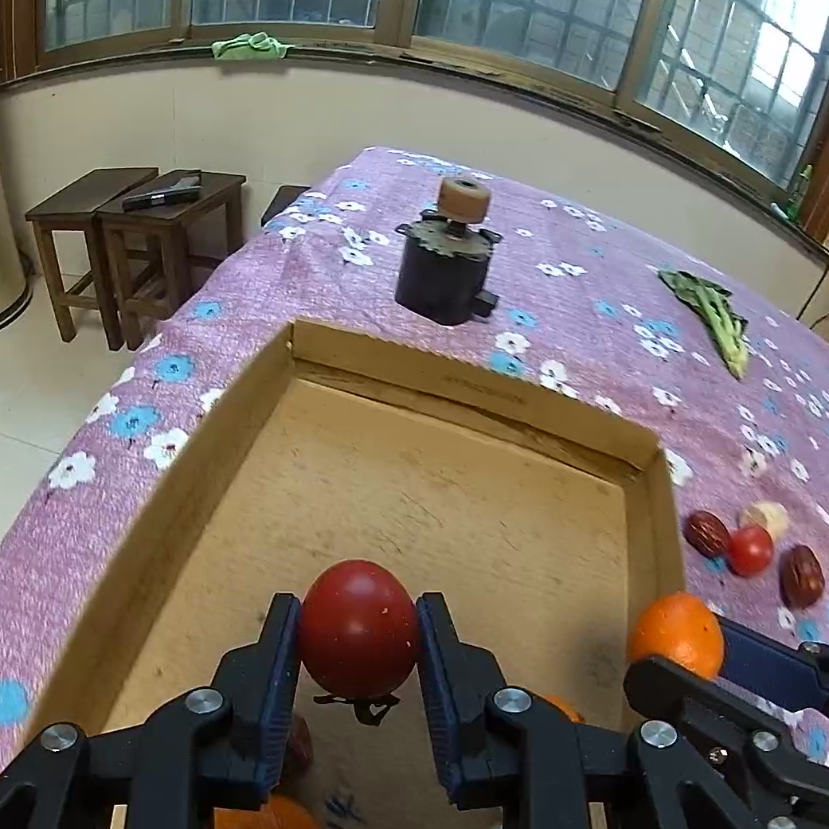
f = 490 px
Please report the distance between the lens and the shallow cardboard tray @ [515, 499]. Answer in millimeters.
It's 228 mm away.
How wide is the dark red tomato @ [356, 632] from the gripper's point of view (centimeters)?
3 cm
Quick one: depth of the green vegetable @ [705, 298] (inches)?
It's 16 in away.
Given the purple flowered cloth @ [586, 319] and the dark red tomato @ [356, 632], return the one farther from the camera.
The purple flowered cloth, by depth.
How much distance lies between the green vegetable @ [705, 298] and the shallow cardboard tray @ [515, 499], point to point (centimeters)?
~40 cm
